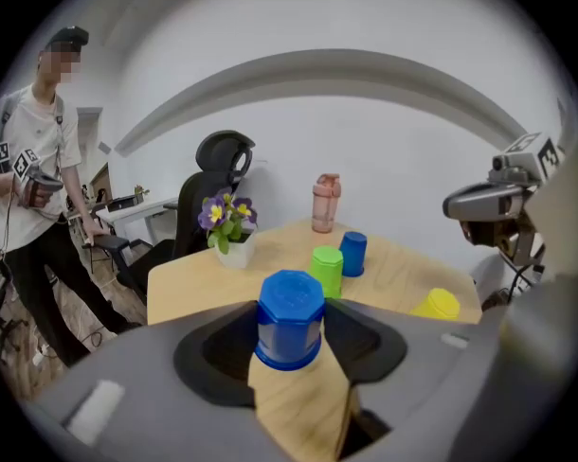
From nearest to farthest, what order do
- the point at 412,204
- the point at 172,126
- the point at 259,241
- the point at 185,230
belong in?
the point at 259,241 → the point at 185,230 → the point at 412,204 → the point at 172,126

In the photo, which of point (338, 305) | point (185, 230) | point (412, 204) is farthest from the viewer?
point (412, 204)

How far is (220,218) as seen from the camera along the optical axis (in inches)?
8.27

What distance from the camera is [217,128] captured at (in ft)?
2.38

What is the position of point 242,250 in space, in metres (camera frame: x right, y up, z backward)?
(-0.086, -0.036, -0.252)

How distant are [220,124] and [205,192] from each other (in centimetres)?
59.4

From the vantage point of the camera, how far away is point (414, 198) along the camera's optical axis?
563 mm

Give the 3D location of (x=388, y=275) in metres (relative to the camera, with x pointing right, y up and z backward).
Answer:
(0.218, -0.098, -0.266)

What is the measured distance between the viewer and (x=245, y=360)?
67mm

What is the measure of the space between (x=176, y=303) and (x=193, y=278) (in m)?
0.06

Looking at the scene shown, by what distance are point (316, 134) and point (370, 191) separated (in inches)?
15.07

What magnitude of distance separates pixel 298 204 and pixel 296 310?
71.7 cm

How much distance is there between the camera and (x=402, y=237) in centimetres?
64.2

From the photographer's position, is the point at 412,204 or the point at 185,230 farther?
the point at 412,204

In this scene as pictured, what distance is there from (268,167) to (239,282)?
66.9 centimetres

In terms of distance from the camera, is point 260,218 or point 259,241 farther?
point 260,218

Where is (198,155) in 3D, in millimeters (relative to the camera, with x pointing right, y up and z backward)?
(-305, 256, -399)

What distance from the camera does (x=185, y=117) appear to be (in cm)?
74.3

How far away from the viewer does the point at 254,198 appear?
83.2 centimetres

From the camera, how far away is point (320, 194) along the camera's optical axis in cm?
39.9

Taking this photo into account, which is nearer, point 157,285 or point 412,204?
point 157,285

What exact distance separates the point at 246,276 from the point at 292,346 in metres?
0.20

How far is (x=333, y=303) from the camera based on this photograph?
8.1 cm
